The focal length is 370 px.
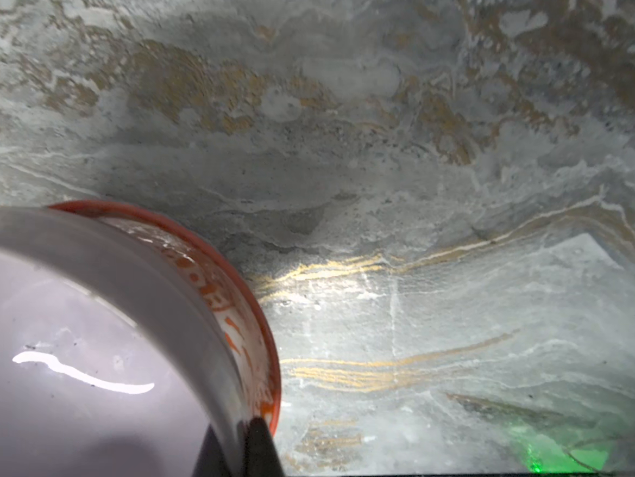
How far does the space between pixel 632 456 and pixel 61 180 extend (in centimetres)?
29.3

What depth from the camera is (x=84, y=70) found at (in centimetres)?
13.7

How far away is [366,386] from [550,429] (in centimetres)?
8.7

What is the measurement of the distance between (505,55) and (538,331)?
0.11m

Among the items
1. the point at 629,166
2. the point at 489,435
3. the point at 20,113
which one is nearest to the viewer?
the point at 20,113

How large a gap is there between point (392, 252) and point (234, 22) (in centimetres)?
11.1

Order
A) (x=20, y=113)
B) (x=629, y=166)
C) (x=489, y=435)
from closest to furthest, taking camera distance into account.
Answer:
(x=20, y=113) < (x=629, y=166) < (x=489, y=435)

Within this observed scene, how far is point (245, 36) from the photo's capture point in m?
0.14

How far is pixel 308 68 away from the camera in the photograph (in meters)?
0.15

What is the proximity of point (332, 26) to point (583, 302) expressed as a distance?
15.1 cm

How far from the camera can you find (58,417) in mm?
109

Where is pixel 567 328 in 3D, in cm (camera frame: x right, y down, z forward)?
(10.5, 3.6, 18.7)

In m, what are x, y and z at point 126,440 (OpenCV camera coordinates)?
(-0.065, 0.064, 0.114)

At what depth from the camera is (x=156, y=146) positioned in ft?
0.49

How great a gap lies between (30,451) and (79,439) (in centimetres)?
1.5

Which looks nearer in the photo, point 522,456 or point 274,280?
point 274,280

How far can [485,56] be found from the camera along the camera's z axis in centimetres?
15.4

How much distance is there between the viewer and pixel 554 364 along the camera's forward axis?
7.55 inches

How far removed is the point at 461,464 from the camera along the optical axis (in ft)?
0.67

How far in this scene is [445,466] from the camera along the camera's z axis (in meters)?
0.20

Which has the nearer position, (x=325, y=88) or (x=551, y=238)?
(x=325, y=88)

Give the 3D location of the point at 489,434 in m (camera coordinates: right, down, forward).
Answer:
(0.079, 0.089, 0.201)

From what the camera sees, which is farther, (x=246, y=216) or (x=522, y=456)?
(x=522, y=456)
